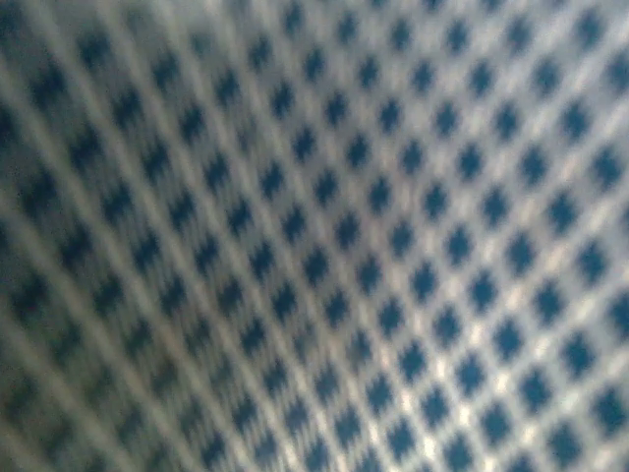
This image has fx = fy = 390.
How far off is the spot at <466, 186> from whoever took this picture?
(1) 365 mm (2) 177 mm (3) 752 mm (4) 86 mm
(4)
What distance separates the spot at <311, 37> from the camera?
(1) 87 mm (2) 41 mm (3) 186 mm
(1)
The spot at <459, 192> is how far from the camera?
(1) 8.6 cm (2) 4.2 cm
(1)
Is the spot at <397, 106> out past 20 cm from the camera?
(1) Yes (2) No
(2)
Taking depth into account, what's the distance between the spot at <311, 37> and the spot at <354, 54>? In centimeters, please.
1.1 cm
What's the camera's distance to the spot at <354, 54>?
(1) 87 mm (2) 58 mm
(1)
